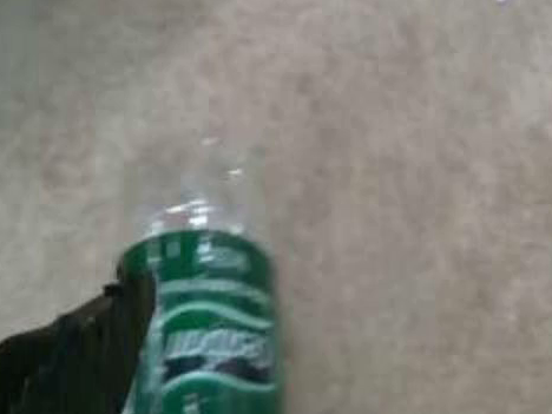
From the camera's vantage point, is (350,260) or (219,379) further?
(350,260)

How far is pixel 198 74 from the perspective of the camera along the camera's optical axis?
298 millimetres

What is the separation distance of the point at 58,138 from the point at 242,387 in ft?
0.505

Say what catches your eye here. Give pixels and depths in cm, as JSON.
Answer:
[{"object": "green label", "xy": [204, 359], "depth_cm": 17.4}]

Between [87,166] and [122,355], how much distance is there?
18.1cm

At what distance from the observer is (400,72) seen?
29.8cm

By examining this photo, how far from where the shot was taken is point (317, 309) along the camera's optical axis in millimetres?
247

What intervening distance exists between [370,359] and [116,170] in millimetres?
133

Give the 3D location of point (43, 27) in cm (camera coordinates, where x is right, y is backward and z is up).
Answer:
(-11.3, -31.1, 6.5)

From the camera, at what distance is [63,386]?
0.089 m

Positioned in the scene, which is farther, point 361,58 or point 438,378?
point 361,58

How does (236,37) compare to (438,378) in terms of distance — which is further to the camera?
(236,37)

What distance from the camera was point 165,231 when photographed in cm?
19.0

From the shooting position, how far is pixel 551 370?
232 mm

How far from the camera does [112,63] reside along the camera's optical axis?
301 millimetres

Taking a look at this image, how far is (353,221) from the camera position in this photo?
0.264 m

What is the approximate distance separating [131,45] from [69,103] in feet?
0.124

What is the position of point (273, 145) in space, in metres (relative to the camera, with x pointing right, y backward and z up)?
(0.000, -0.281, 0.021)
